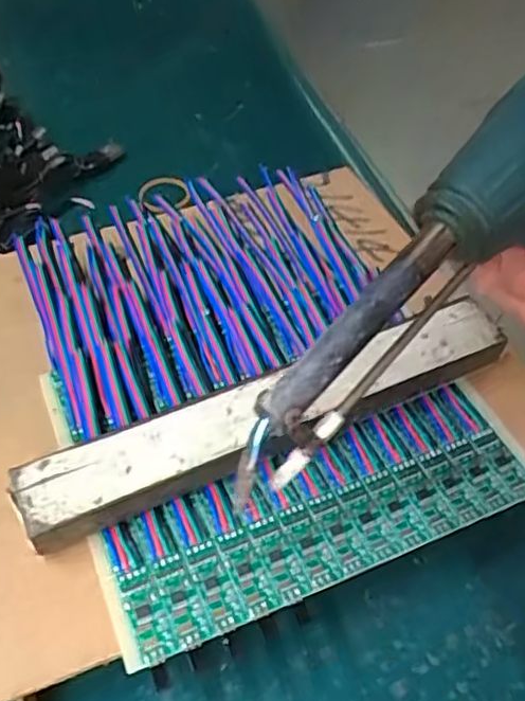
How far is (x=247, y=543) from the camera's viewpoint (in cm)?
23.8

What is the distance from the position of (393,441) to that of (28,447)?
0.144 m

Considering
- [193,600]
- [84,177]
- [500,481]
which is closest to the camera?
[193,600]

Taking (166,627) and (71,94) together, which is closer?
(166,627)

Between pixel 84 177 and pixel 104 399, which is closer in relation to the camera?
pixel 104 399

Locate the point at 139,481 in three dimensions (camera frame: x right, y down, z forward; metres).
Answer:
(-0.042, 0.045, 0.231)

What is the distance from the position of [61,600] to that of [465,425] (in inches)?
6.51

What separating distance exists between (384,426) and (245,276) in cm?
10.1

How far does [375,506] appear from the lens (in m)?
0.248

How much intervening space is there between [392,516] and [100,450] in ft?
0.353

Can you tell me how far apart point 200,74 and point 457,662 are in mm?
535

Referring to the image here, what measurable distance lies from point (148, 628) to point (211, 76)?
0.542m

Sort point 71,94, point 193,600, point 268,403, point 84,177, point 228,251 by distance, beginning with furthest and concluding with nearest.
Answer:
1. point 71,94
2. point 84,177
3. point 228,251
4. point 193,600
5. point 268,403

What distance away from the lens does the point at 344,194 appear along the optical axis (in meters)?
0.379

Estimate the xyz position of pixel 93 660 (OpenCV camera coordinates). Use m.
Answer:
(-0.054, 0.098, 0.213)

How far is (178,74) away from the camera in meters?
0.586

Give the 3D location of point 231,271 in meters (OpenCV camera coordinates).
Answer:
(-0.015, -0.037, 0.324)

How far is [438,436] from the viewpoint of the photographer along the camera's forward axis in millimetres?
270

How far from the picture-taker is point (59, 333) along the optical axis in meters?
0.294

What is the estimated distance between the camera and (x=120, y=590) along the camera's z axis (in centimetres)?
22.7

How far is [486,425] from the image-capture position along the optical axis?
0.897 ft

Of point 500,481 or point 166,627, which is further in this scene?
point 500,481

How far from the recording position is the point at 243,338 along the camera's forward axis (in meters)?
0.299
